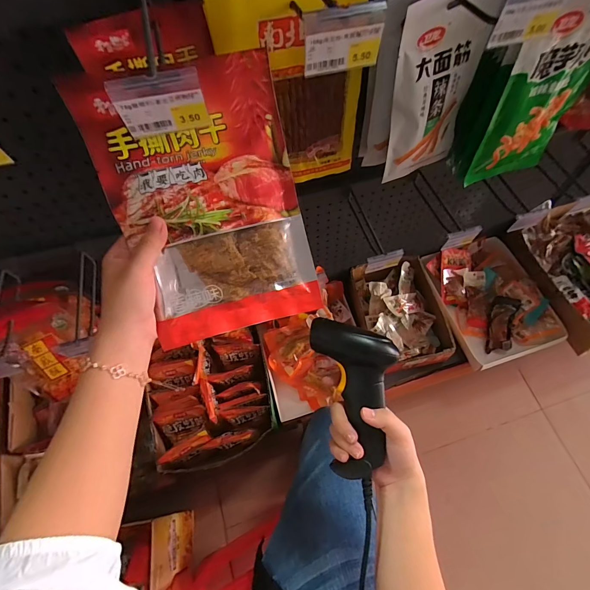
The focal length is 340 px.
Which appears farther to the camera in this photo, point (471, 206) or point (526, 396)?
point (526, 396)

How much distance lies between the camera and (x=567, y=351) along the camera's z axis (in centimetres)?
86.9

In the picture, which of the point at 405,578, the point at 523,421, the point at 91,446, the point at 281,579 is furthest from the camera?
the point at 523,421

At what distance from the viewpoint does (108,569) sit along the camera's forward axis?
24.7cm

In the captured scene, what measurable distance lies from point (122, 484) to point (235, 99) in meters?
0.342

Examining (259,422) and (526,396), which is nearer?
(259,422)

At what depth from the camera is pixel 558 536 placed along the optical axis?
861 mm

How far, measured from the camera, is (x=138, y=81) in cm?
25.1

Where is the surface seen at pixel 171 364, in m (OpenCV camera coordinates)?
(-0.278, 0.163, 0.796)

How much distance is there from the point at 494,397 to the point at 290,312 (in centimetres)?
91.8

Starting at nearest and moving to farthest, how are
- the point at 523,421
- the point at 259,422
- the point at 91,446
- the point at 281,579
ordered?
the point at 91,446
the point at 281,579
the point at 259,422
the point at 523,421

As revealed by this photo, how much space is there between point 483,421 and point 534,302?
39.1 cm

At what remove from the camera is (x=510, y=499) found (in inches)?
37.19

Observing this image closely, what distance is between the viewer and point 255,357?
828 millimetres

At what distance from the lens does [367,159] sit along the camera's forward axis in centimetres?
54.1

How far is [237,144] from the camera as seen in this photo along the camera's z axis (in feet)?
1.044

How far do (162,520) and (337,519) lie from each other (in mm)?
456

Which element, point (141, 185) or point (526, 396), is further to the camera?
point (526, 396)

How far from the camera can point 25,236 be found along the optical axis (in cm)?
57.9

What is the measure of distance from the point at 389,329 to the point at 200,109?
28.11 inches

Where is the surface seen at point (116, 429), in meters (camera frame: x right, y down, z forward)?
(-0.146, 0.113, 0.289)

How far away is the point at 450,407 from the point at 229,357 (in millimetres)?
677

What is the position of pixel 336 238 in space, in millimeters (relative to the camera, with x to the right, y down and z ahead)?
(104, -131, 802)
